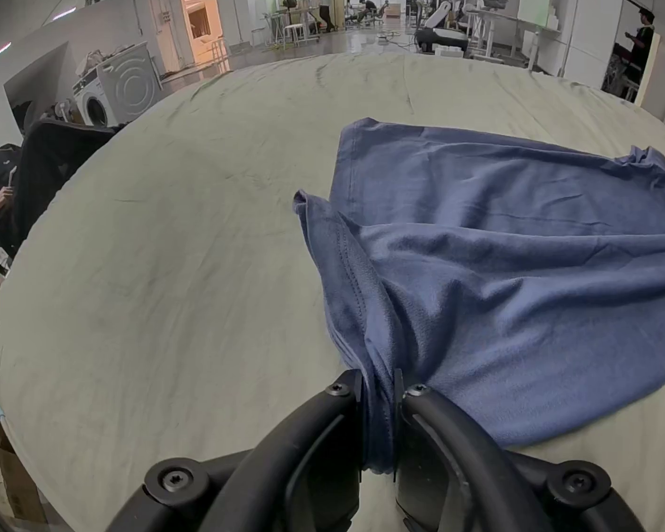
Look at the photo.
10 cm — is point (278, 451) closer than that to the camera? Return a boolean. true
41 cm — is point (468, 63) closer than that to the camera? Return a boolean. false
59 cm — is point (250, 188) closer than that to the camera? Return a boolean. true
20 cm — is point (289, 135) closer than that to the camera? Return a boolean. false
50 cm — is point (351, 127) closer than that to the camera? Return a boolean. true
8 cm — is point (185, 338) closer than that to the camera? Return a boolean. false
